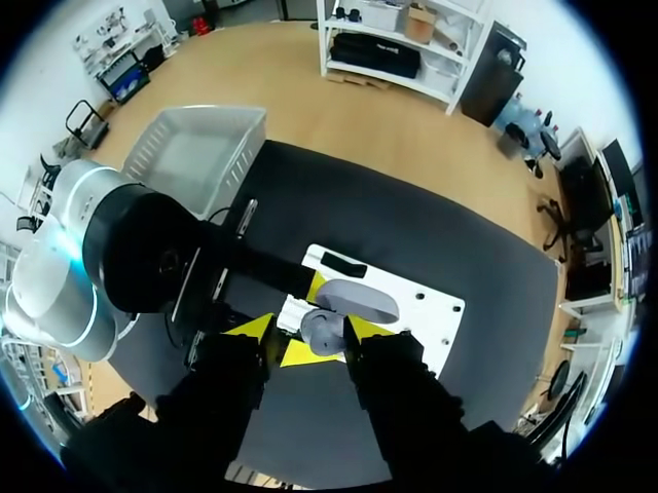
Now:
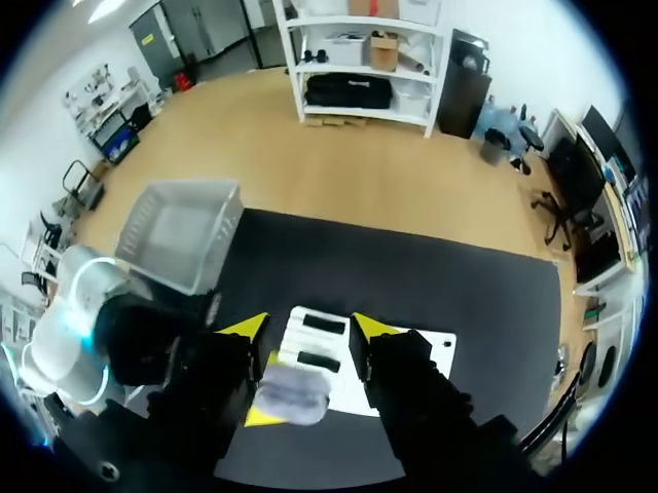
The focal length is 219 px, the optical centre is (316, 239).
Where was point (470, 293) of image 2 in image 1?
[481, 264]
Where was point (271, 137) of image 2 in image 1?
[290, 85]
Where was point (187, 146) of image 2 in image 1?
[200, 87]
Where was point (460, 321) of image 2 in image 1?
[469, 291]
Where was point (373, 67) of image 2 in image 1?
[406, 36]
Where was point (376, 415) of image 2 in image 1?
hidden
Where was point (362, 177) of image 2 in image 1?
[377, 138]
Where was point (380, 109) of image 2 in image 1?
[405, 77]
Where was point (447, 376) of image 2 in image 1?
[451, 342]
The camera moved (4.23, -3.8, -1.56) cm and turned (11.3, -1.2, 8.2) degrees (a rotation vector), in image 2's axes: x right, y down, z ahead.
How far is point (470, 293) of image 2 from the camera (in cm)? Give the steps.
In image 1: (481, 264)
Lens distortion: too large to triangulate
Depth by eye ≈ 33.2 cm
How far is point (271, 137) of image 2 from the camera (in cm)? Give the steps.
In image 1: (290, 85)
Lens distortion: too large to triangulate
Depth by eye ≈ 176.1 cm
